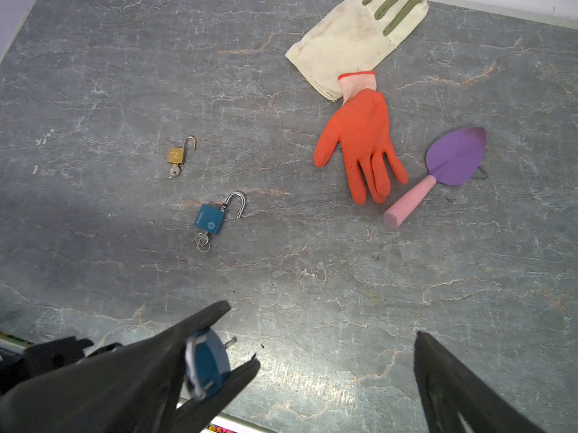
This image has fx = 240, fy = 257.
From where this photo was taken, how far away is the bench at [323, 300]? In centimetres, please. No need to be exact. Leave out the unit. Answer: 35
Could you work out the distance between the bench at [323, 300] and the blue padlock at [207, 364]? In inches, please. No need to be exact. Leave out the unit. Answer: 10
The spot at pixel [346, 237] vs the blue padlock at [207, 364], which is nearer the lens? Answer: blue padlock at [207, 364]
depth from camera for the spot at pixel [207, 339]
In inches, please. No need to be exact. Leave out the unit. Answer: 5
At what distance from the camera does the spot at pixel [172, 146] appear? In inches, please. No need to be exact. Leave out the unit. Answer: 16
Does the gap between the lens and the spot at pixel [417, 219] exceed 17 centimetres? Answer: Yes.
